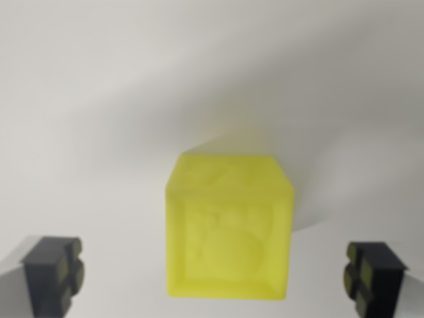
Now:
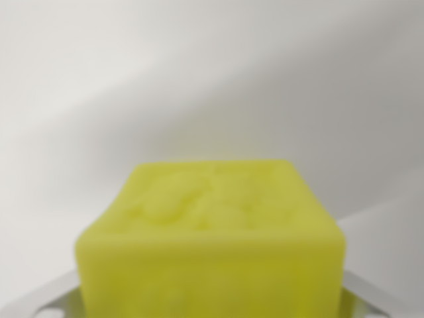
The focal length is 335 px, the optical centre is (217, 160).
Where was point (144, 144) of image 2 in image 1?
[173, 154]
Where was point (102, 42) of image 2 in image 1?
[147, 77]
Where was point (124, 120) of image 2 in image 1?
[159, 135]
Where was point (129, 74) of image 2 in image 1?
[165, 102]
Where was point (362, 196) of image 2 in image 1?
[337, 200]
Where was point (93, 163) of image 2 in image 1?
[133, 167]
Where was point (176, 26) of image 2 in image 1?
[203, 68]
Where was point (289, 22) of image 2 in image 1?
[286, 69]
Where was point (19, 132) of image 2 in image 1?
[78, 141]
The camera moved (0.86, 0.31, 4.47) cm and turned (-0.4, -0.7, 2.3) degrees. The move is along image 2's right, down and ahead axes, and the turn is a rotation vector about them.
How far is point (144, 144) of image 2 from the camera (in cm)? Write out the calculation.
In image 1: (173, 154)
Lens distortion: small
With the camera's turn undone = (173, 154) rotated by (0.4, 0.7, -2.3) degrees = (177, 153)
Parallax in x = 177 - 144 = 33 px
Pixels from centre = 177 - 217 = -40 px
Depth = (focal length × move right - pixels from centre × move ahead) / parallax = (335 × 0.86 - (-40) × 4.47) / 33 = (288.1 - (-178.8)) / 33 = 466.9 / 33 = 14.1 cm
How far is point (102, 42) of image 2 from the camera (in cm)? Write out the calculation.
In image 1: (147, 77)
Lens distortion: small
With the camera's turn undone = (147, 77) rotated by (0.4, 0.7, -2.3) degrees = (148, 78)
Parallax in x = 148 - 102 = 46 px
Pixels from centre = 148 - 217 = -69 px
Depth = (focal length × move right - pixels from centre × move ahead) / parallax = (335 × 0.86 - (-69) × 4.47) / 46 = (288.1 - (-308.43)) / 46 = 596.53 / 46 = 13.0 cm
